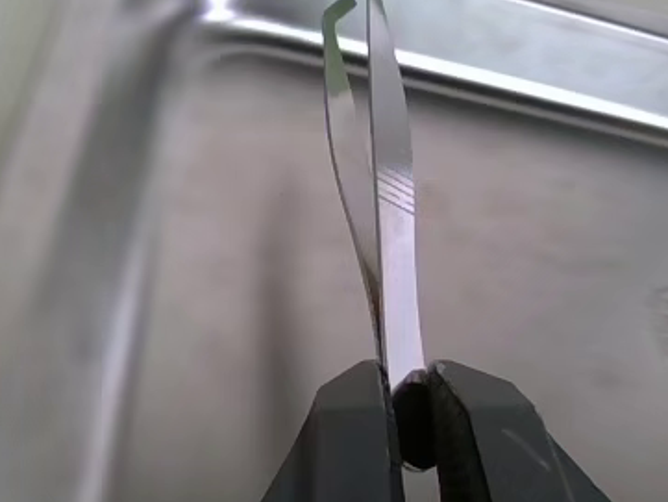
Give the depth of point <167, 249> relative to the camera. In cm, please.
~15.4 centimeters.
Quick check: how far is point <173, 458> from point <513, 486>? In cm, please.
~7.6 centimeters.
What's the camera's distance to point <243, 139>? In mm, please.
~186 millimeters.
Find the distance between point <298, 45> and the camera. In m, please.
~0.209 meters.
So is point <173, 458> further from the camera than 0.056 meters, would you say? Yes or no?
Yes.
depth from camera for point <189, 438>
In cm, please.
~13.0 centimeters.
